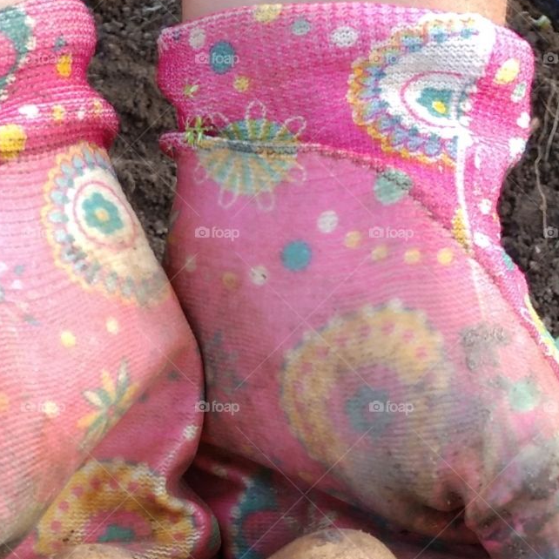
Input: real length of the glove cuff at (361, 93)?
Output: About 9.5 cm
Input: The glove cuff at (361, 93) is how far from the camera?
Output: About 39.3 cm
